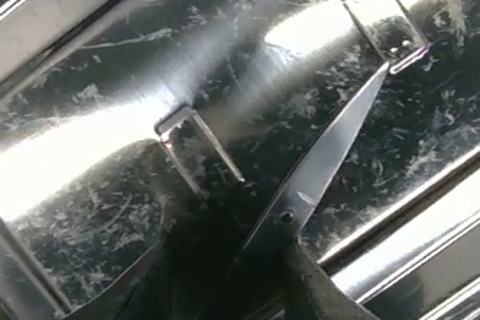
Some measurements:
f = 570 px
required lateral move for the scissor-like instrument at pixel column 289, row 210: Right
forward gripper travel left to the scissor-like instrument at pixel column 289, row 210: 0.3 in
